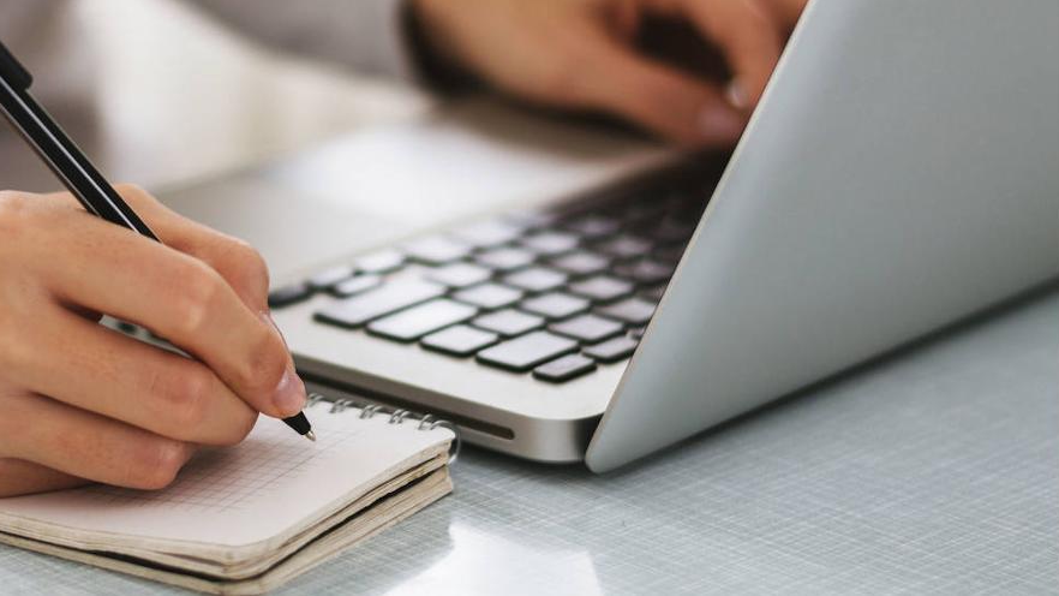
1. Please report the distance between the lens and the laptop keyboard.
(1) 2807 mm (2) 1363 mm (3) 321 mm (4) 662 mm
4
2. Is the camera closer to the spot at pixel column 125, row 446 than to the spot at pixel column 1051, row 135?
(1) No (2) Yes
2
3. The spot at pixel column 666, row 359 or the spot at pixel column 1046, row 383: which one is farther away from the camera?
(1) the spot at pixel column 1046, row 383 (2) the spot at pixel column 666, row 359
1
